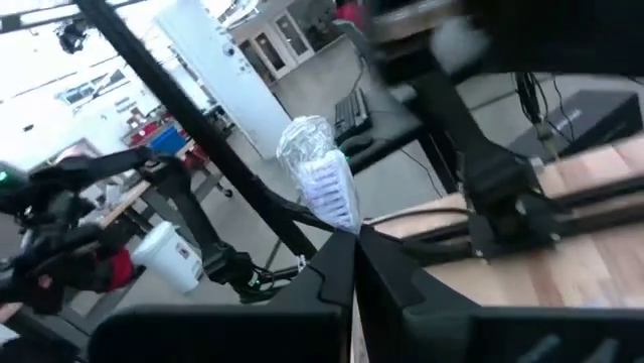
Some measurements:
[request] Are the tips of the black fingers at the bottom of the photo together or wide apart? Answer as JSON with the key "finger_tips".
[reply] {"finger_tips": "together"}
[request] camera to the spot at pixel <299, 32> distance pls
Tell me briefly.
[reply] About 521.8 cm.
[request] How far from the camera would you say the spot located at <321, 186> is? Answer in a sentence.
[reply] It's roughly 11.0 cm from the lens.
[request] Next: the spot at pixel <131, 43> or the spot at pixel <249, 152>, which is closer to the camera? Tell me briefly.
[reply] Going with the spot at pixel <131, 43>.
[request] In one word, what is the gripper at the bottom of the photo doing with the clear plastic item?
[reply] Holding
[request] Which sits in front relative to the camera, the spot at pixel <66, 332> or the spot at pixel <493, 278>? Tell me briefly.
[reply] Should be the spot at pixel <493, 278>.
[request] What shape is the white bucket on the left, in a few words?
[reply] Roughly cylindrical
